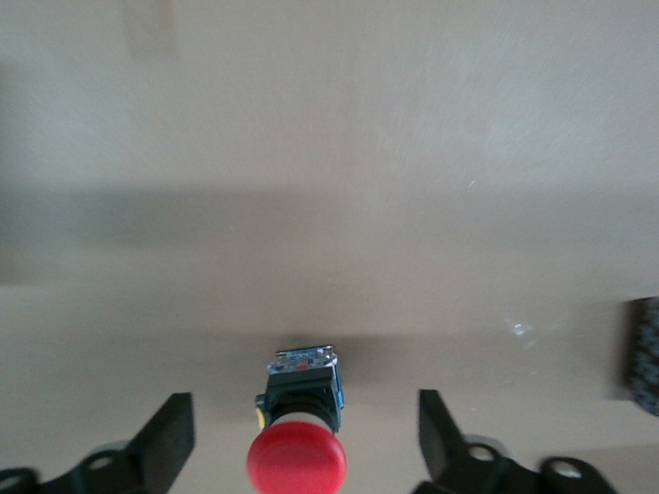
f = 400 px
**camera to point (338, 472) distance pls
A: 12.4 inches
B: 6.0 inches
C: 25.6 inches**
B: 6.0 inches

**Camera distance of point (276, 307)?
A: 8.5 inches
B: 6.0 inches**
A: 8.5 inches

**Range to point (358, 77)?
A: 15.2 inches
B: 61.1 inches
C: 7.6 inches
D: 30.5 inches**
C: 7.6 inches

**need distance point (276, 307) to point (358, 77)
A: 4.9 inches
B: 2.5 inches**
A: 4.9 inches

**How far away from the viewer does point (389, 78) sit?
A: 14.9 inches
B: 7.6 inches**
B: 7.6 inches

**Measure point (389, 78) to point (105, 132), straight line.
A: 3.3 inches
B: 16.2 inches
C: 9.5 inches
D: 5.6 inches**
D: 5.6 inches

